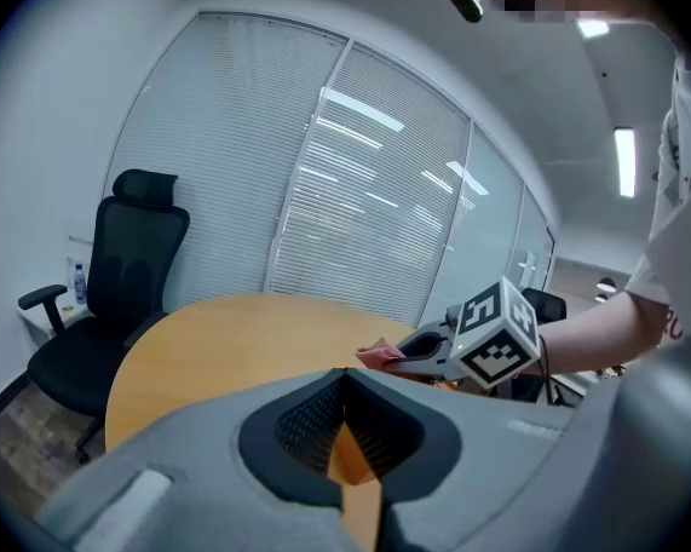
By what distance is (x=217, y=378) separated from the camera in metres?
0.266

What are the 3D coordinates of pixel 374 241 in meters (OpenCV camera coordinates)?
(0.175, -0.210, 1.089)

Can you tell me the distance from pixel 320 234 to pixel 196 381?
2.805ft

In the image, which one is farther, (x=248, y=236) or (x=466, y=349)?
(x=248, y=236)

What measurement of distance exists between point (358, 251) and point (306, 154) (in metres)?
0.610

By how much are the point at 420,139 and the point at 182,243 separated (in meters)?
1.585

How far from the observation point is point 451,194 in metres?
1.200

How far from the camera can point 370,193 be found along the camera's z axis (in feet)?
3.330

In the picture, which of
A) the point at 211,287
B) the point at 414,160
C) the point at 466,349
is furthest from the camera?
the point at 414,160

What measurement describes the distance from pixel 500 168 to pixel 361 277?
6.006 ft

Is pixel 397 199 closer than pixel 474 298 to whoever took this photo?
No

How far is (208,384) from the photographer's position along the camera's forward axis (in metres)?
0.246

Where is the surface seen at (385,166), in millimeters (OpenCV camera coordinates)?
(240, -668, 1006)

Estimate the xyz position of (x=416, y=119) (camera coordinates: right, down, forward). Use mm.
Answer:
(486, -1088, 993)

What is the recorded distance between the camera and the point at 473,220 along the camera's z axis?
1.328 metres

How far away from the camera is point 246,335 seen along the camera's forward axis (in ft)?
1.403

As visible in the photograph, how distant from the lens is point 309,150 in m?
0.859

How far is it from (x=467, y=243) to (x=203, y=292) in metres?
1.899

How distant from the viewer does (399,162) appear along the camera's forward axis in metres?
1.028

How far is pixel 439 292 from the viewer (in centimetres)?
135.3

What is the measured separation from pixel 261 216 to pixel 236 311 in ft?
1.811

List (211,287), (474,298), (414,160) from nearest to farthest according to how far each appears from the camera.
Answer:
(474,298)
(211,287)
(414,160)

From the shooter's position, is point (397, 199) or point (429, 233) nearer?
point (397, 199)
